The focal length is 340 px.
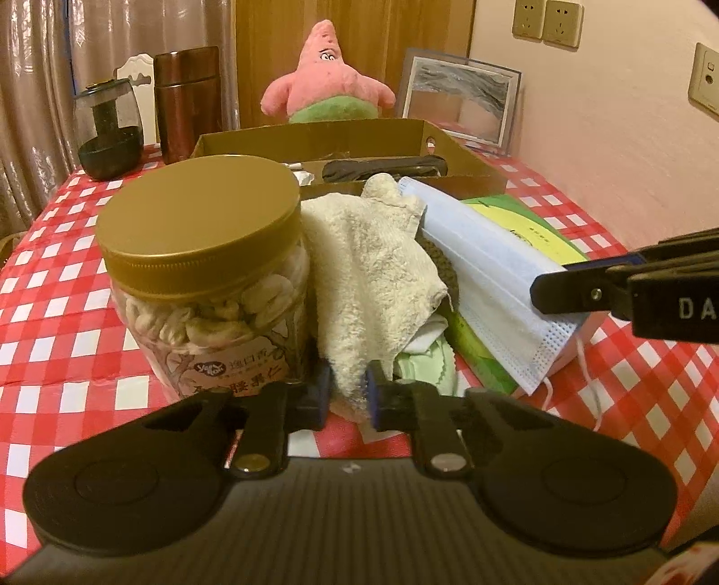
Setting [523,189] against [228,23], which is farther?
[228,23]

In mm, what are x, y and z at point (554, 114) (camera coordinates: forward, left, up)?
(443, -349, 293)

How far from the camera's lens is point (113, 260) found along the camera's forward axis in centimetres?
9.8

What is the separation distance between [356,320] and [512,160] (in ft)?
1.827

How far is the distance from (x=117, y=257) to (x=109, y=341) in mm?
176

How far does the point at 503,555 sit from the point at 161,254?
4.55 inches

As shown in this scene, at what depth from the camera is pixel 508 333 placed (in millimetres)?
170

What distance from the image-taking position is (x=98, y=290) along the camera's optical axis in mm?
258

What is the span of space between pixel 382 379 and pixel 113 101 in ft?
1.886

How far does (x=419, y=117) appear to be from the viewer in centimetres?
55.8

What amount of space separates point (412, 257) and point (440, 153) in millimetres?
316

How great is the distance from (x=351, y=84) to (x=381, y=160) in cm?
21.3

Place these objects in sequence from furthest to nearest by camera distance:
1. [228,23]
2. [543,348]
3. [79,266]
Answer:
[228,23] > [79,266] > [543,348]

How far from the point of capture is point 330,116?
0.478 metres

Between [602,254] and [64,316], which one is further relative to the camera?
[602,254]

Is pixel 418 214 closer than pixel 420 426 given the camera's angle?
No

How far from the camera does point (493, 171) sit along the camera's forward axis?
0.340 m

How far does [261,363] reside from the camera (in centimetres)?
14.2

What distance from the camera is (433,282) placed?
189mm

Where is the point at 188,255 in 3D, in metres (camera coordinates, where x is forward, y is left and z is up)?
(0.098, 0.052, 0.009)

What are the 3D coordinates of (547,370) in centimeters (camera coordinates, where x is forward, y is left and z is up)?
(14.7, -10.0, -4.4)

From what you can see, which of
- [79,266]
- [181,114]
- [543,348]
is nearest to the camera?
[543,348]

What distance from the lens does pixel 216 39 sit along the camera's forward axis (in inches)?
40.29
